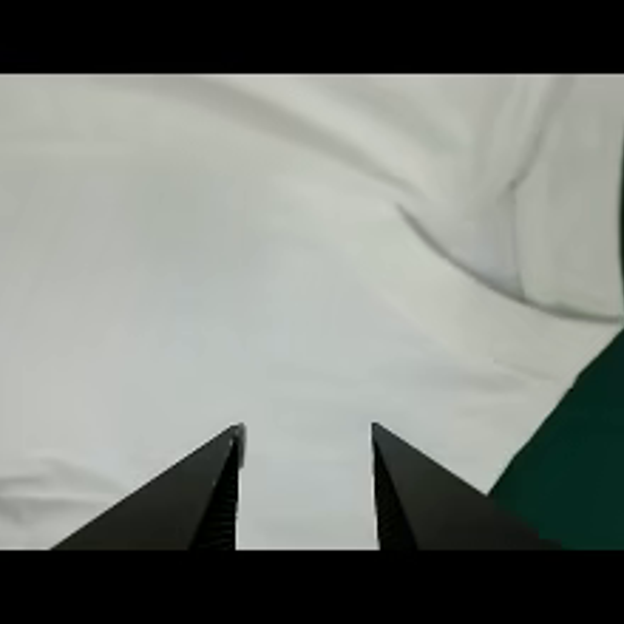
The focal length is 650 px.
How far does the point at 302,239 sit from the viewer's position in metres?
0.281

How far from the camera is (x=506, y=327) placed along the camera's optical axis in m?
0.275

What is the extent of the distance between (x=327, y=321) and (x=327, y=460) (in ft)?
0.242

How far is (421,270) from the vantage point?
0.273 metres

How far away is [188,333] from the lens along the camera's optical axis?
1.011ft

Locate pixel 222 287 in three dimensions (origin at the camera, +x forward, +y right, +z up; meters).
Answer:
(0.296, -0.041, 0.011)

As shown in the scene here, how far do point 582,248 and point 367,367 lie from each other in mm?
100

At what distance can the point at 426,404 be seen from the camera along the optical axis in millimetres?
296

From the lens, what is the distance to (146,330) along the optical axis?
0.311m

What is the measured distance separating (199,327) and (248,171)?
77 mm

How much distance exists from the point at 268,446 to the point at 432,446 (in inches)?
3.15

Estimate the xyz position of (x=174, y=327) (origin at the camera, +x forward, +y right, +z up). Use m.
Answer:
(0.308, -0.066, -0.007)

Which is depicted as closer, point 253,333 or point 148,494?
point 148,494

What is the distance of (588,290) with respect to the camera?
0.873 ft

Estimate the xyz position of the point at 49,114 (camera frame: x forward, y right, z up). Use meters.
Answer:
(0.279, -0.113, 0.085)

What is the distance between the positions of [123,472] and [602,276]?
0.254 meters

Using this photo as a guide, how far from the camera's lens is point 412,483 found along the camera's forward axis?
0.417 feet

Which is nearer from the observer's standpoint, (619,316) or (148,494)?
(148,494)

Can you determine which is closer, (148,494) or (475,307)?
(148,494)

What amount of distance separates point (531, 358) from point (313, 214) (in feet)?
0.361

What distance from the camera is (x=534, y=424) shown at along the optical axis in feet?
0.963
